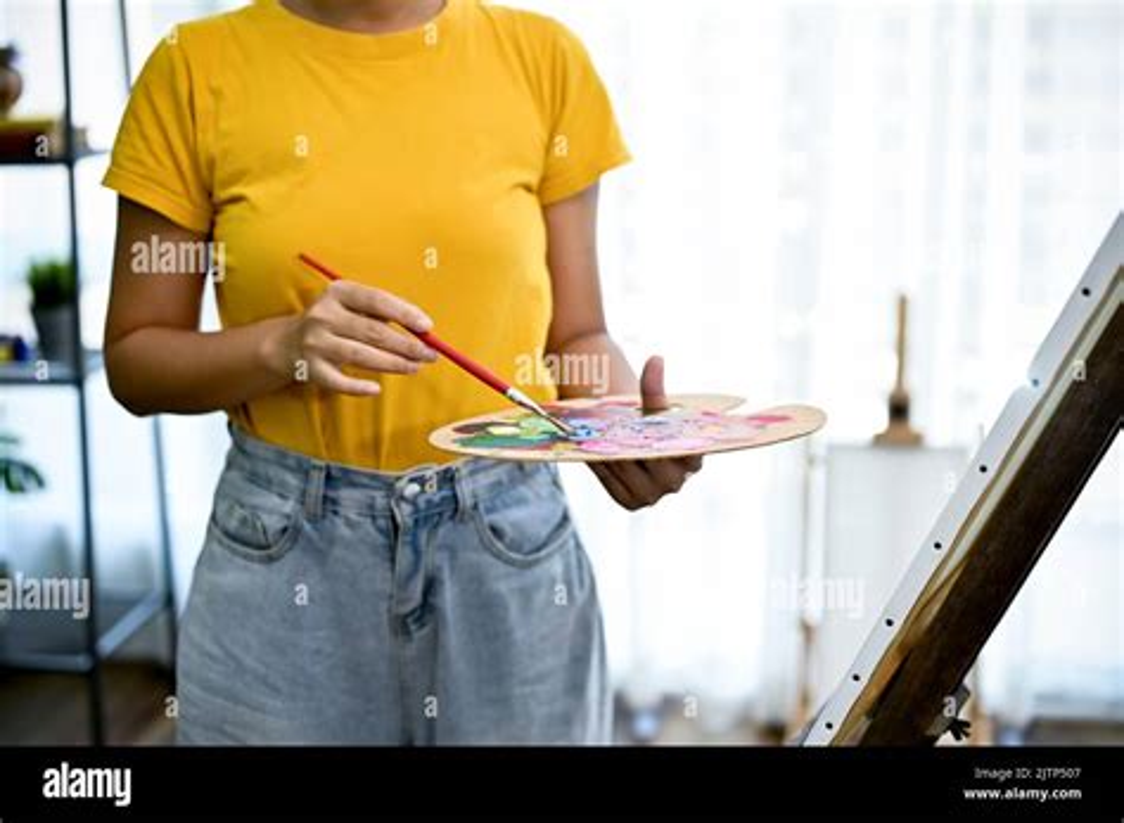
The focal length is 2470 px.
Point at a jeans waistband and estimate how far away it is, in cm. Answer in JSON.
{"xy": [371, 482], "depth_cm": 215.4}
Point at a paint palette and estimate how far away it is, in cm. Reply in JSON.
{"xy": [629, 428], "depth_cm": 212.7}
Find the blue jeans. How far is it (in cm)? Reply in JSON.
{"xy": [392, 608], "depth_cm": 218.3}
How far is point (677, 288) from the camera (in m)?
2.578
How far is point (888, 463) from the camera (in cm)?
254.2
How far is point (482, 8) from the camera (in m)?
2.180
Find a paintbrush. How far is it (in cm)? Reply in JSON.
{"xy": [463, 361], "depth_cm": 211.8}
